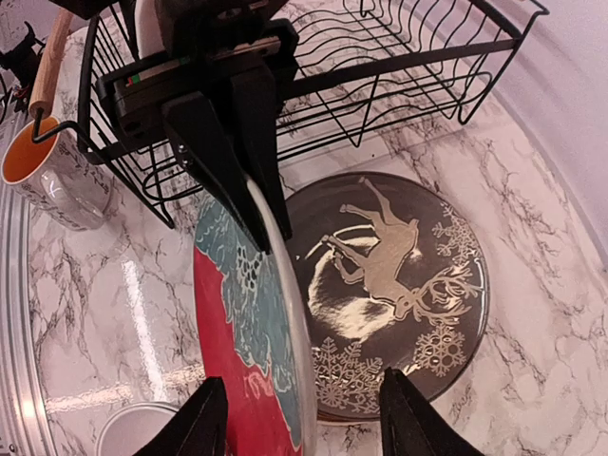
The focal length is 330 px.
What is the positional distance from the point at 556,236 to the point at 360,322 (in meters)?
0.281

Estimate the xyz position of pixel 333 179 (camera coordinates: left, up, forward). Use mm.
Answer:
(-34, 42, 295)

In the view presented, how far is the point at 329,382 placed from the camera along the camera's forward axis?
0.243 metres

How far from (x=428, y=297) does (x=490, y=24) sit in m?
0.432

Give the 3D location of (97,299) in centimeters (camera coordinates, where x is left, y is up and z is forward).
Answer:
(21.8, -8.1, 30.6)

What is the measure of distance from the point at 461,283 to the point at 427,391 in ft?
0.312

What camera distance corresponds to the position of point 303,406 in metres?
0.099

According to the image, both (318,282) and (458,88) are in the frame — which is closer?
(318,282)

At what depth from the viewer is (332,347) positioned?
257mm

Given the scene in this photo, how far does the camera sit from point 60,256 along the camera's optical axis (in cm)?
32.9

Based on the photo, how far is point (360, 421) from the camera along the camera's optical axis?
22.1cm

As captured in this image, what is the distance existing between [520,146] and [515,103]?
0.303 feet

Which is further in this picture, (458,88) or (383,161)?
(458,88)

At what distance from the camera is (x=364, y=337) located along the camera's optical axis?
0.258 meters

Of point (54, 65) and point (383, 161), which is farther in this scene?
point (383, 161)

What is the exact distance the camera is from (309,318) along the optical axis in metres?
0.267

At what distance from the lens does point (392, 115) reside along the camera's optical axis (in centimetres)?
39.3
